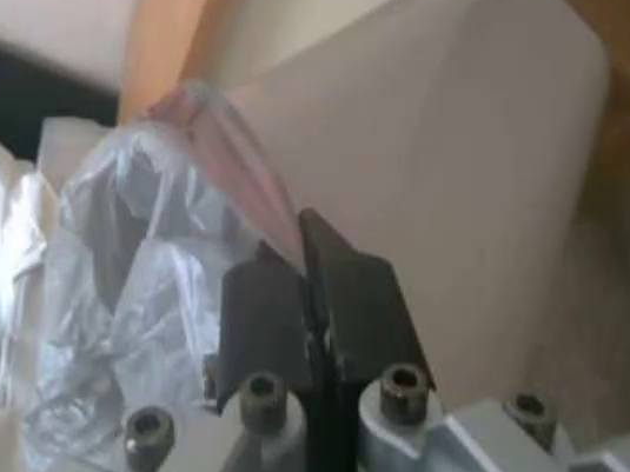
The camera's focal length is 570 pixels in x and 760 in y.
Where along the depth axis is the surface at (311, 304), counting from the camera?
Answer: Estimated at 12.6 centimeters.
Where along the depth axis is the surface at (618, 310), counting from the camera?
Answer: Estimated at 59.4 centimeters.
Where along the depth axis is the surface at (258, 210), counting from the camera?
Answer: Estimated at 14.5 centimeters.
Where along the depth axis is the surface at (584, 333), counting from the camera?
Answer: Estimated at 62.0 centimeters.
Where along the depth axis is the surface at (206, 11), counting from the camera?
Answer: Estimated at 39.2 centimeters.
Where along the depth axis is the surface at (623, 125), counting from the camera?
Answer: Estimated at 53.5 centimeters.
